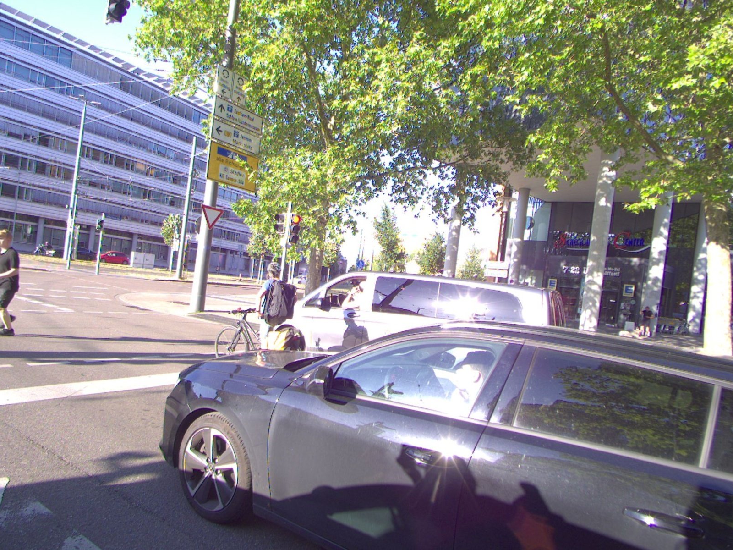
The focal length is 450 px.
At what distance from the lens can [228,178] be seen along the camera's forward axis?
14.8 metres

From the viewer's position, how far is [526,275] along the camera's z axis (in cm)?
3983

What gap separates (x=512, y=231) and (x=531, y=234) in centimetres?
182

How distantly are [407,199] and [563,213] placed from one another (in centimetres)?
2721

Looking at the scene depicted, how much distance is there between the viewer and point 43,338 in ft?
24.5

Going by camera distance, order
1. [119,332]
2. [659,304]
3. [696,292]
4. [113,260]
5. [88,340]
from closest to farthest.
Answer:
1. [88,340]
2. [119,332]
3. [659,304]
4. [696,292]
5. [113,260]

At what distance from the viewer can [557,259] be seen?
35.6 m

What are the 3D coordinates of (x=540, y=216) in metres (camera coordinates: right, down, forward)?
(15.26, -4.94, 40.85)

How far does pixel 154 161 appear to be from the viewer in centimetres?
6406

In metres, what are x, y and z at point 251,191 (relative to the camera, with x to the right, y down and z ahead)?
(-4.03, -2.79, 15.64)

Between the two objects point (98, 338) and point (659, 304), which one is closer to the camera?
point (98, 338)

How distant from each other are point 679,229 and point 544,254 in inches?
420

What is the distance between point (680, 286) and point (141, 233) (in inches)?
2478

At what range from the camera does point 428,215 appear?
19.1 meters

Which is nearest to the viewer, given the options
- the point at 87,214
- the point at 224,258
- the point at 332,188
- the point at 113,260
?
the point at 332,188

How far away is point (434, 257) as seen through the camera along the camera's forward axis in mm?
46089

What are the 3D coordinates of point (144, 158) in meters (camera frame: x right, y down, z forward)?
(-31.41, -15.75, 62.70)

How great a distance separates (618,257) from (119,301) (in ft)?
102

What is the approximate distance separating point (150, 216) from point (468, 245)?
1769 inches

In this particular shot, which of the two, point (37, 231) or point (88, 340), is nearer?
point (88, 340)

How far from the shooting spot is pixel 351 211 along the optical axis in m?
16.2

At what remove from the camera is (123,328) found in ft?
32.0

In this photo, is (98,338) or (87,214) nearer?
(98,338)
